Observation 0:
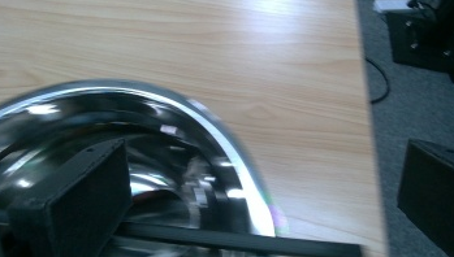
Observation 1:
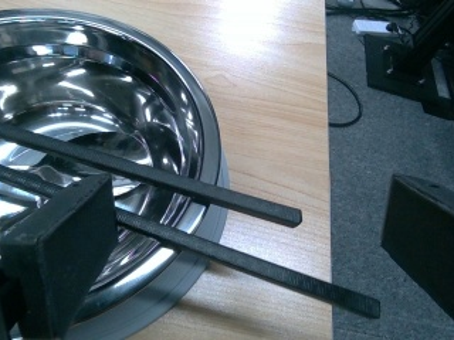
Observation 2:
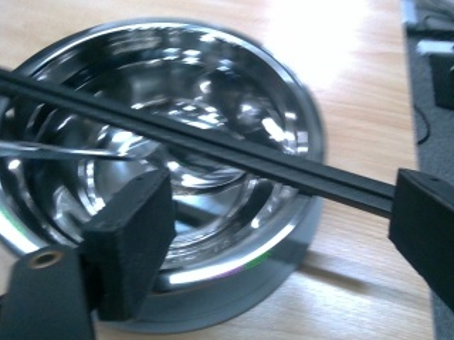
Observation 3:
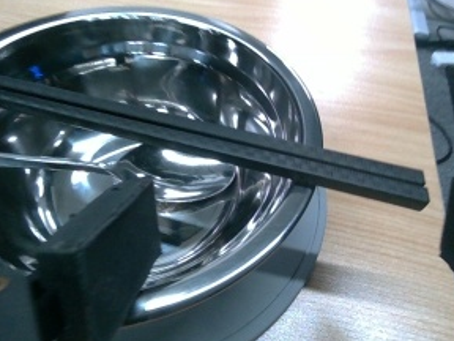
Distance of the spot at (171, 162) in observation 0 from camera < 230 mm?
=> yes
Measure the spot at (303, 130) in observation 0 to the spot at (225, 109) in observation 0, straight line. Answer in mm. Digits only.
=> 54
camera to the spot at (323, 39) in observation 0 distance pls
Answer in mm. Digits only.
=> 233
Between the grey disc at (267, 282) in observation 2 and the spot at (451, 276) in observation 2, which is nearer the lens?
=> spot at (451, 276) in observation 2
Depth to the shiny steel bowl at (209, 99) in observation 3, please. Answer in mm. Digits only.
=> 167
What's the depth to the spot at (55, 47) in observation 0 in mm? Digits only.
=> 208
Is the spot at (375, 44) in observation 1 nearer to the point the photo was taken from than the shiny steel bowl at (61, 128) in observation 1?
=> no
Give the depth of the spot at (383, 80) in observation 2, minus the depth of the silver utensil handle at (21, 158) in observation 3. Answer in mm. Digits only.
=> 100
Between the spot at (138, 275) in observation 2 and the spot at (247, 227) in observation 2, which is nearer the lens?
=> spot at (138, 275) in observation 2
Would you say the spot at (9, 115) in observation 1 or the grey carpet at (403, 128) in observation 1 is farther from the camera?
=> grey carpet at (403, 128) in observation 1
